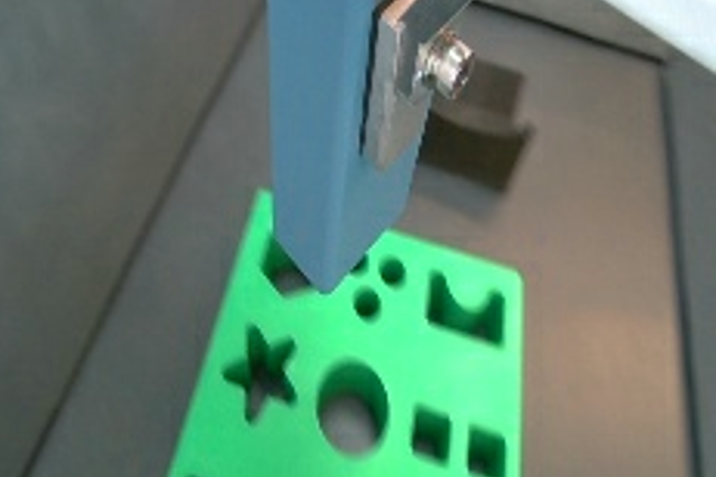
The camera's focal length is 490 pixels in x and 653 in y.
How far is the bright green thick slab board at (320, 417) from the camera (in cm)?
33.8
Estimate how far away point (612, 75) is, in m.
0.588
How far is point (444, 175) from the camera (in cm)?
51.3
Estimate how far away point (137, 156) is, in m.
0.467
